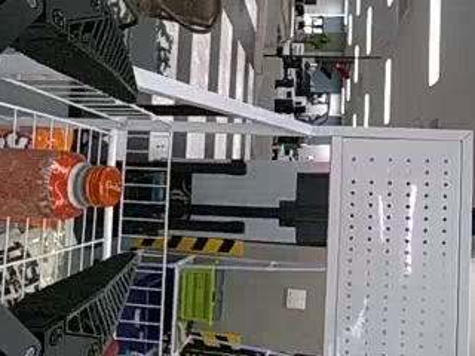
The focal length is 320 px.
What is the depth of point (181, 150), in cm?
268.8
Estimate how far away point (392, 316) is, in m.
0.45
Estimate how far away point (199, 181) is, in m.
2.22
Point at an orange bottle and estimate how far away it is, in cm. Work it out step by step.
Pixel: (36, 186)
Opposite edges: (58, 152), (58, 220)
Size in pixels = 220 - 152 = 68 px
Actual size ≈ 5.9 cm
Depth = focal length × actual size / size in pixels = 320 × 5.9 / 68 = 27.8 cm
